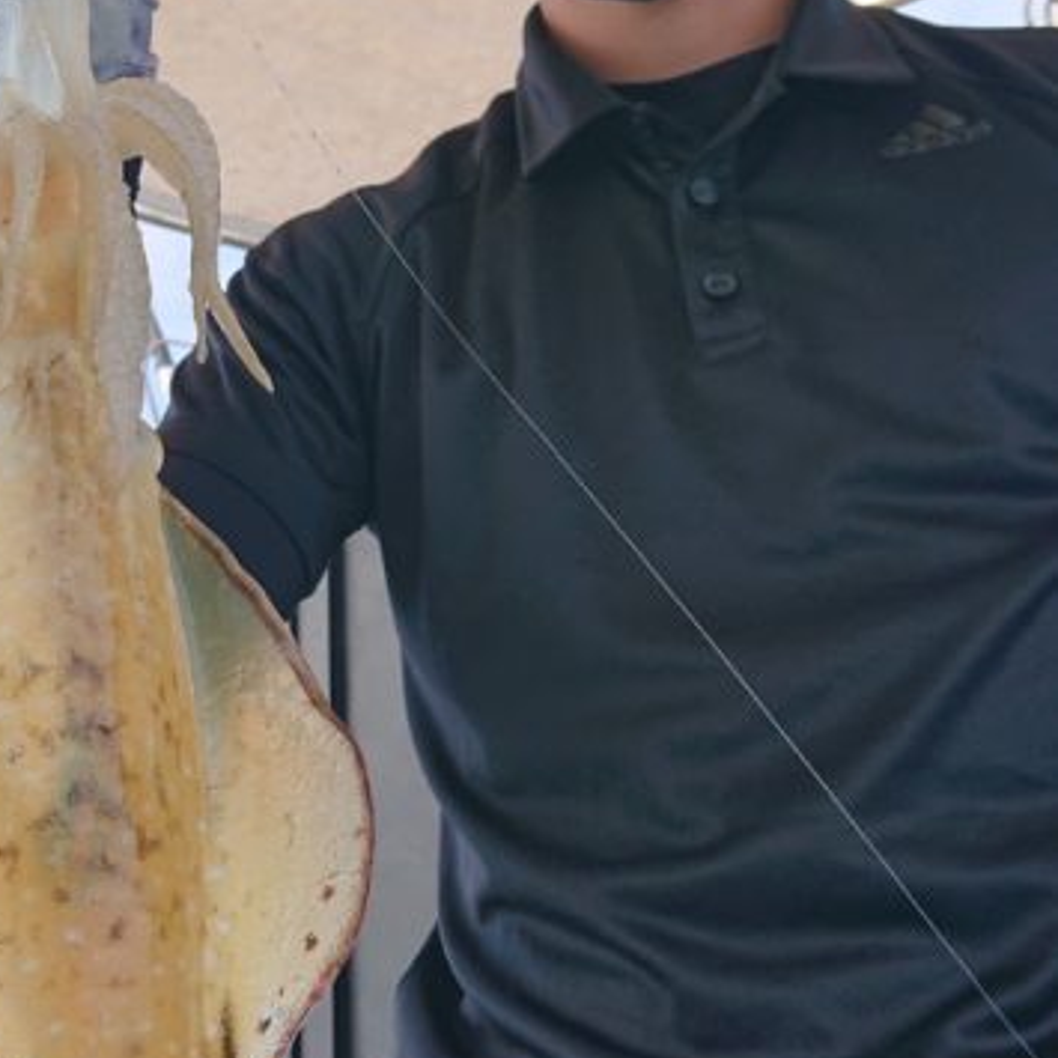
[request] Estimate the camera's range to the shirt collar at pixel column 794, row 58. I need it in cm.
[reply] That's 88.1 cm.
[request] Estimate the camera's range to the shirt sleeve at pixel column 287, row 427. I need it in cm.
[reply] That's 88.4 cm.
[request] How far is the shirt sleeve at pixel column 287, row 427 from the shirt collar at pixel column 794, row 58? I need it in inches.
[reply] Around 8.8 in, point to point.
